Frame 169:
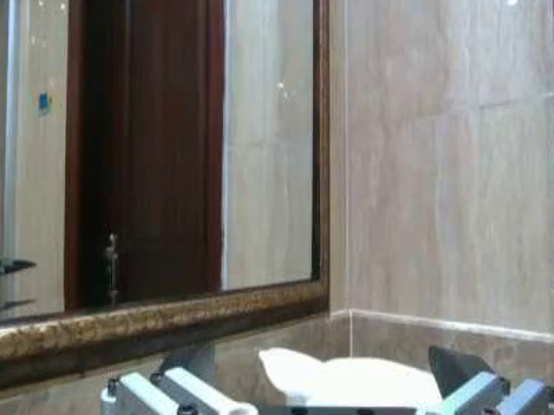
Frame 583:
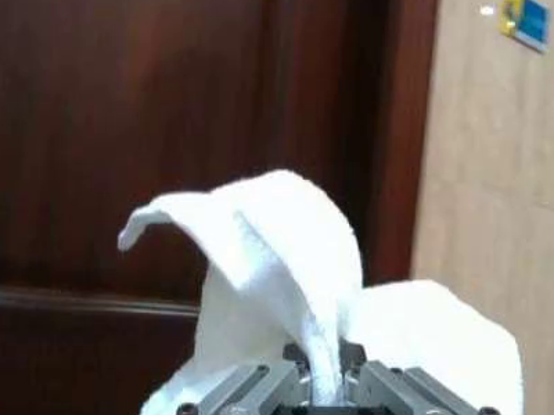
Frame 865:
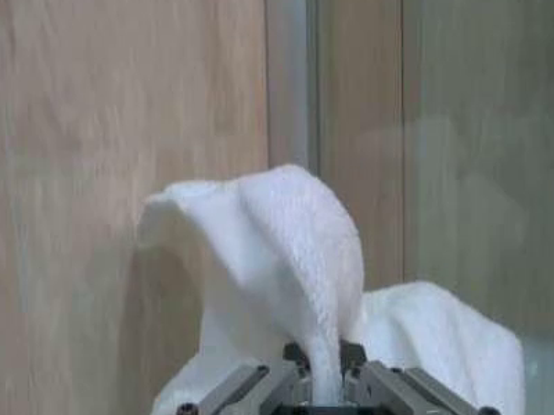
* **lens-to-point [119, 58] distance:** 28.5 centimeters.
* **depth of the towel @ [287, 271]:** 18.6 centimeters.
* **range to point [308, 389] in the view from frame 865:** 17.3 centimeters.
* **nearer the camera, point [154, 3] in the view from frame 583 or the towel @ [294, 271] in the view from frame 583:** The towel @ [294, 271] in the view from frame 583.
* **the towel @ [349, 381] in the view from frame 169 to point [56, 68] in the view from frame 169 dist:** 161.2 centimeters.
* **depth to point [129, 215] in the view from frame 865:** 29.9 centimeters.
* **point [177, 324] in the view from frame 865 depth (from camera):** 34.5 centimeters.
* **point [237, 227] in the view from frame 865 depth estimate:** 19.9 centimeters.
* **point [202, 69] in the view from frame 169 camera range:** 139.8 centimeters.
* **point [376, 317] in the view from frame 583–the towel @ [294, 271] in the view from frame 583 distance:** 5.5 centimeters.
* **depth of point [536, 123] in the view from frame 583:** 80.9 centimeters.
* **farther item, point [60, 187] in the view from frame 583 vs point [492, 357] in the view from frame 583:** Point [60, 187] in the view from frame 583.
